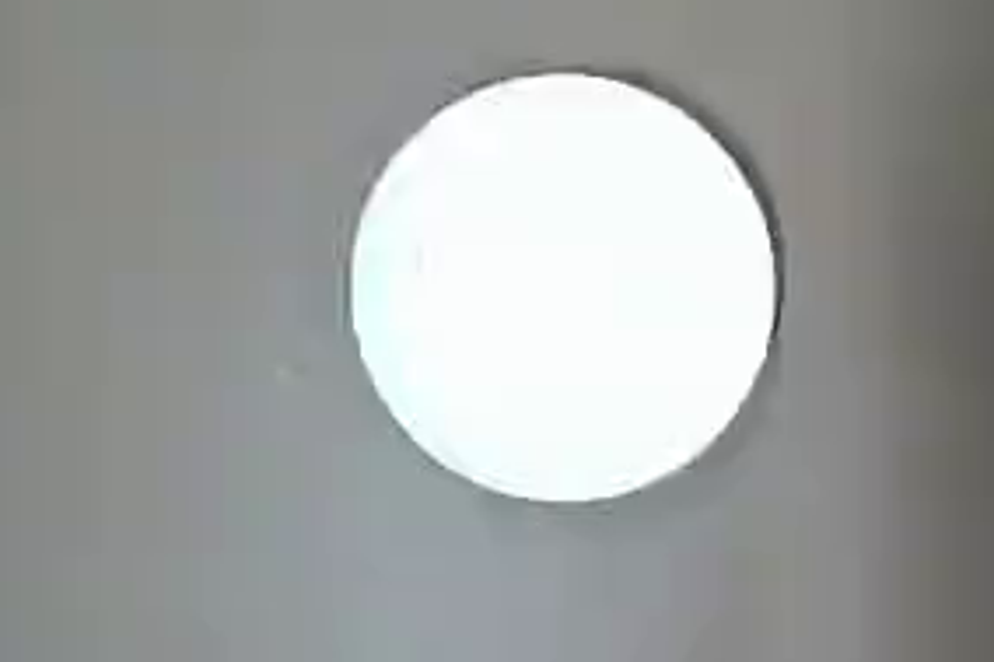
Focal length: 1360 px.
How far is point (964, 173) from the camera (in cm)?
59.7
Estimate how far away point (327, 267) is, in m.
0.612
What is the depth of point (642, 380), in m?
0.608
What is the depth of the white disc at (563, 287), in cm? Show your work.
Physical span ≈ 18.6 cm
Edges: (563, 75), (563, 499)
Span in the image = 499 − 75 = 424 px
Depth = focal length × physical span ÷ span in the image = 1360 × 18.6 ÷ 424 = 59.7 cm
